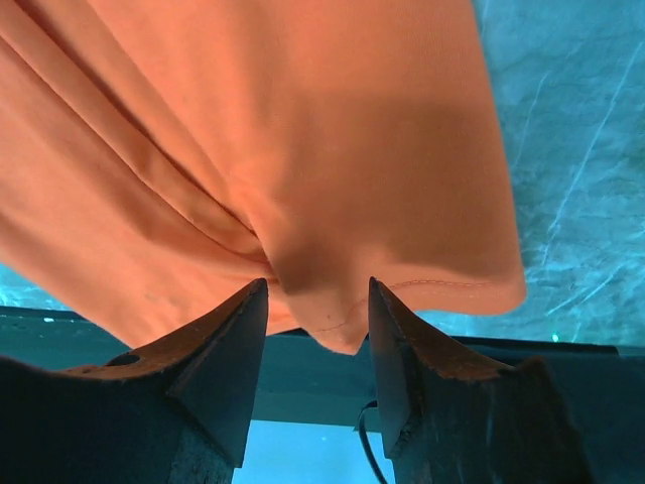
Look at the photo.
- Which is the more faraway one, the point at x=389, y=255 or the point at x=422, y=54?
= point at x=389, y=255
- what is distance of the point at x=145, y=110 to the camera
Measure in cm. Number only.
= 12.8
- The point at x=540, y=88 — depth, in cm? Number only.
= 11.6
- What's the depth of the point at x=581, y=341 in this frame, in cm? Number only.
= 20.7
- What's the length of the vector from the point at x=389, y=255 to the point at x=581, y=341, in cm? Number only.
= 12.7
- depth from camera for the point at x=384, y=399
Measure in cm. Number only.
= 10.3
